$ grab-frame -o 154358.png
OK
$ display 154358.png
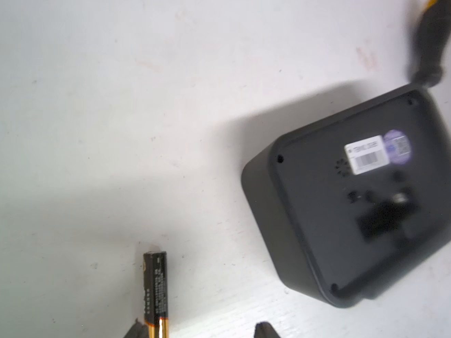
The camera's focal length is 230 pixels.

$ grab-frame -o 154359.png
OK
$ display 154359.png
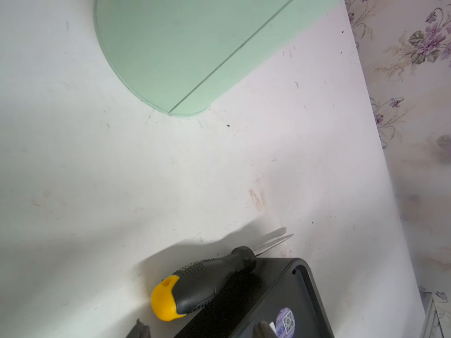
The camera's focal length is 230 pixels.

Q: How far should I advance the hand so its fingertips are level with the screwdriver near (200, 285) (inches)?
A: About 1.8 inches.
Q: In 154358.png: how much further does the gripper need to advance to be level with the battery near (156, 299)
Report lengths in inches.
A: About 1.2 inches.
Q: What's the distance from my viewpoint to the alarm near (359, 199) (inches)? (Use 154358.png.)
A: About 5.7 inches.
